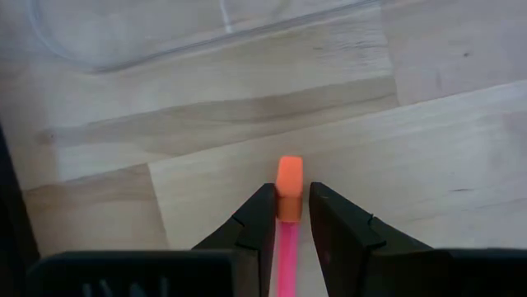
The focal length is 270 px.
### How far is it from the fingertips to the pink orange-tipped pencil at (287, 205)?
It's 0.8 cm.

